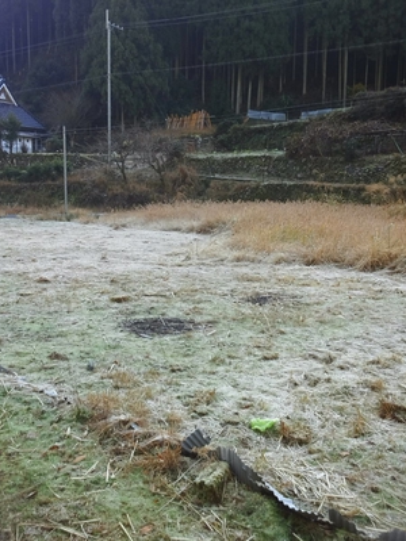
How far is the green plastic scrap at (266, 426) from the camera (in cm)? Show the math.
Edge pixels: (249, 423), (278, 424)
Actual span: about 12.0 cm
Span in pixels = sqrt((278 - 249)^2 + (424 - 423)^2) = 29 px
Focal length: about 520 px
Depth = focal length * actual span / span in pixels = 520 * 12.0 / 29 = 215.2 cm
